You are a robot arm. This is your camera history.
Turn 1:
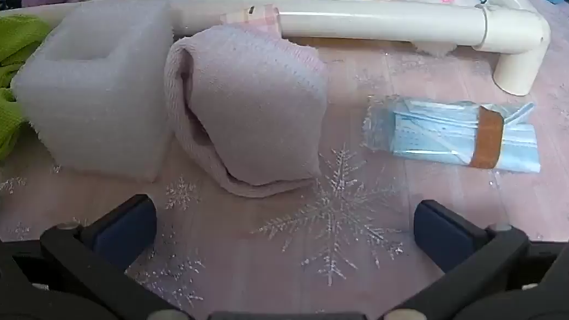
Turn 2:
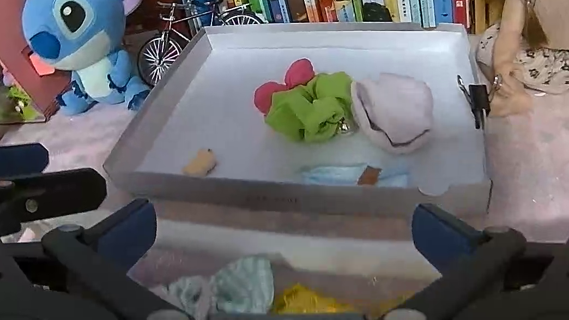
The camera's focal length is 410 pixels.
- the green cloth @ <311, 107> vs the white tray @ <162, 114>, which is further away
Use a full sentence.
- Ranking the green cloth @ <311, 107> and the white tray @ <162, 114> by depth, the farther comes out as the white tray.
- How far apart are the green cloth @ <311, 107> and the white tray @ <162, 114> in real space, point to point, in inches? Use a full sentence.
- From the green cloth @ <311, 107> to the white tray @ <162, 114> it is 6.6 inches.
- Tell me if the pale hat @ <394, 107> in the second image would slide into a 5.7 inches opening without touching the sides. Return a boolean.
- true
